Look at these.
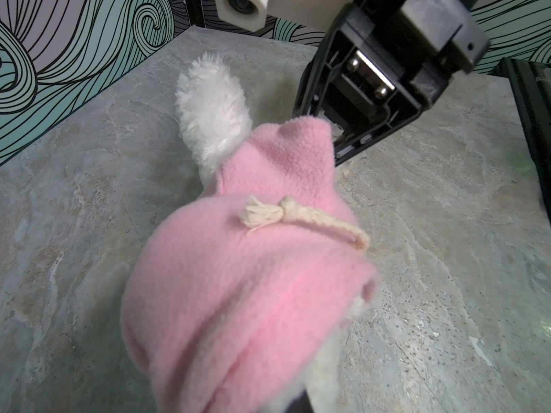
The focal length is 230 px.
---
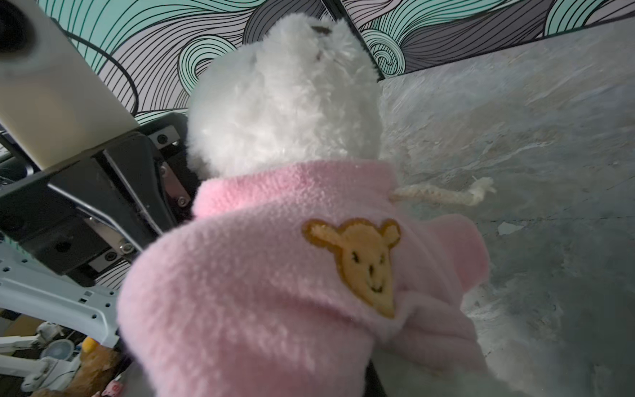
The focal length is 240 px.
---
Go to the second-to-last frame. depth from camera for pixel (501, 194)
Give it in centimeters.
30.9 cm
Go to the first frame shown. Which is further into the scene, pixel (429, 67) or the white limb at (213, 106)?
The white limb at (213, 106)
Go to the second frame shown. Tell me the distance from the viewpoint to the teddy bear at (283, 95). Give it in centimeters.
8.8 cm
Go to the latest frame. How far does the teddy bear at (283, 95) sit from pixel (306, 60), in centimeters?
1.5 cm
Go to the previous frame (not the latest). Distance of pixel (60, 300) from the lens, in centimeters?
22.2 cm
